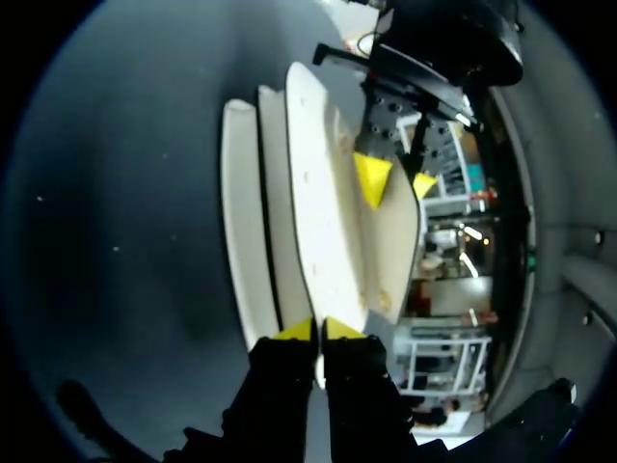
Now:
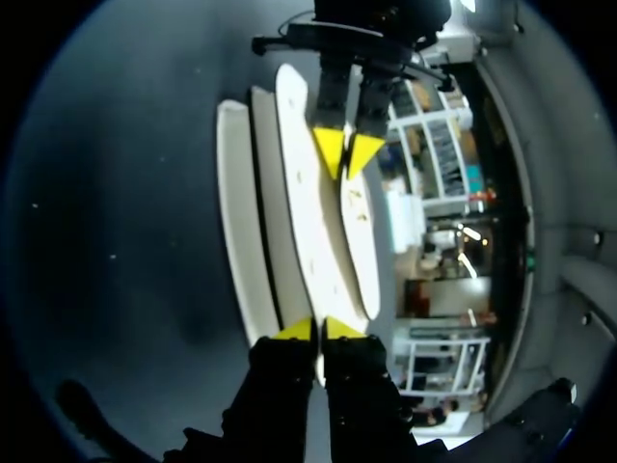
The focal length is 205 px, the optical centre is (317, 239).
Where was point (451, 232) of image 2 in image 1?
[452, 232]
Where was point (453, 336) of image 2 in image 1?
[454, 335]
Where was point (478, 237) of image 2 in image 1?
[479, 237]
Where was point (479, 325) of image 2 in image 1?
[480, 325]
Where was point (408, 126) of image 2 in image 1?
[409, 126]
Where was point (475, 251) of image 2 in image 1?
[477, 250]
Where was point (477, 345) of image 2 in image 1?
[478, 345]
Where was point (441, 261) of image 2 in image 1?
[442, 261]
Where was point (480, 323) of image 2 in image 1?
[481, 323]
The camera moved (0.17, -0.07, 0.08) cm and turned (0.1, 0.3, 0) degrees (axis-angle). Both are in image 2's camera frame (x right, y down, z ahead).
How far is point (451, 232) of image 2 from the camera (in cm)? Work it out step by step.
In image 1: (452, 232)
Lens distortion: too large to triangulate
Estimated depth ≈ 353.0 cm
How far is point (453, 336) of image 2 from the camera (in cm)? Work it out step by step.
In image 1: (454, 335)
Lens distortion: too large to triangulate
Estimated depth ≈ 238.6 cm
